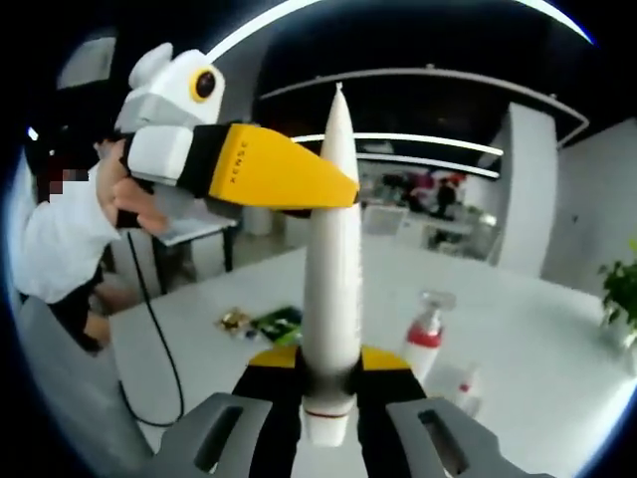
From the lens, the spot at [325, 417] is about 8.7 centimeters away.
The 3D distance between the spot at [231, 168] and the spot at [335, 79] comes to 308.4 centimeters.
Of the spot at [231, 168] and the spot at [379, 195], the more remote from the camera is the spot at [379, 195].
Between the spot at [251, 280] and the spot at [424, 261], the one that lies farther from the camera is the spot at [424, 261].
From the viewpoint of this photo, the spot at [335, 79] is 216.7 centimeters away.
The spot at [413, 199] appears at a camera distance of 345.2 centimeters.
The direct distance between the spot at [325, 417] and the spot at [251, 280] works out to 52.3 centimeters.
